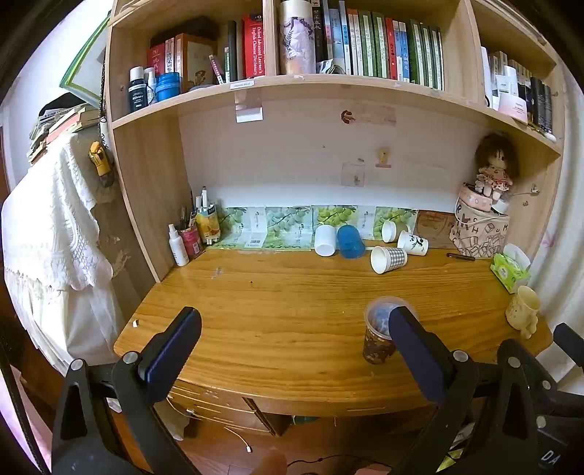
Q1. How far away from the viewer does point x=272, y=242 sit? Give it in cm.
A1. 72.7 cm

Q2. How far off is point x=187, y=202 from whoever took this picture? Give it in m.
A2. 0.698 m

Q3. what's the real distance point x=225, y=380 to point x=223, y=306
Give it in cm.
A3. 19.1 cm

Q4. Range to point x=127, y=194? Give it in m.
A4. 0.427 m

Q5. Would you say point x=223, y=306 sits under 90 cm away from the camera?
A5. Yes

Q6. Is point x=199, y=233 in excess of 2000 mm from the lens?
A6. No

